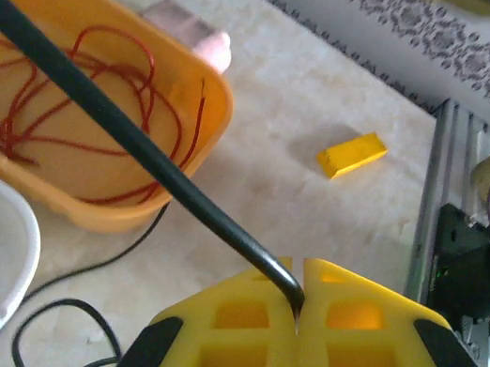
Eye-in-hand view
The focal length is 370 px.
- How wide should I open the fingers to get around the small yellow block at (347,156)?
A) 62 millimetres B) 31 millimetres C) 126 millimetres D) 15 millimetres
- B) 31 millimetres
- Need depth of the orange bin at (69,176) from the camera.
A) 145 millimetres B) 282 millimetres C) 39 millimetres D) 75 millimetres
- B) 282 millimetres
